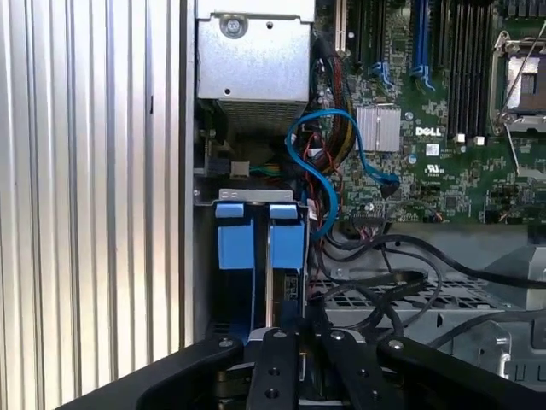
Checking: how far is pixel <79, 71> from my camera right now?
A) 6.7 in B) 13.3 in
B
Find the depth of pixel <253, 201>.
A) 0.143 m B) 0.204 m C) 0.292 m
B
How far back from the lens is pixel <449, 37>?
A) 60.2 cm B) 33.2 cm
B
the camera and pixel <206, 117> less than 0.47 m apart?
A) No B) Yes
B
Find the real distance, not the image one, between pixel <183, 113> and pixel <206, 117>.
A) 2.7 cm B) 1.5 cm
A
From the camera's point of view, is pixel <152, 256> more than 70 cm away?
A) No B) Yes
A
